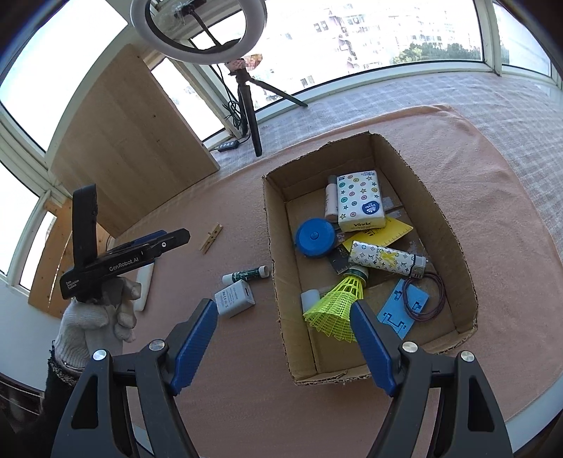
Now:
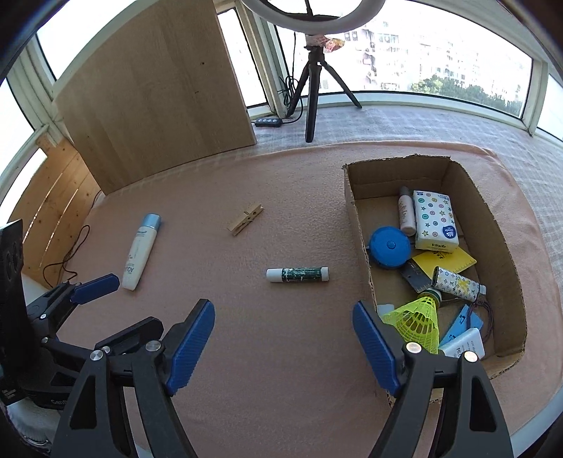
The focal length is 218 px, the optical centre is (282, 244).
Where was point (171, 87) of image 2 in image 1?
[138, 141]
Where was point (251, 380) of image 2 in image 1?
[220, 366]
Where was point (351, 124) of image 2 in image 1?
[296, 126]
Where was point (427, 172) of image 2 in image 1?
[351, 154]
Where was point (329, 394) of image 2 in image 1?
[275, 374]
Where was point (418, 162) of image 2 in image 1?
[336, 148]
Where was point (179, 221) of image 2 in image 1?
hidden
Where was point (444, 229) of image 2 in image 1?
[364, 206]
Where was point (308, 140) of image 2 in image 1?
[257, 154]
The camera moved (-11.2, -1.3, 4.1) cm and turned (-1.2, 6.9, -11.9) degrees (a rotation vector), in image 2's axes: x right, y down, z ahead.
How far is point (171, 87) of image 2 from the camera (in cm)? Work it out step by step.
Match in image 1: (138, 141)
Lens distortion: too large to triangulate
Depth ≈ 31.3 cm
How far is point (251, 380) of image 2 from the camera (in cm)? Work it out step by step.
Match in image 1: (220, 366)
Lens distortion: too large to triangulate
Depth ≈ 20.2 cm
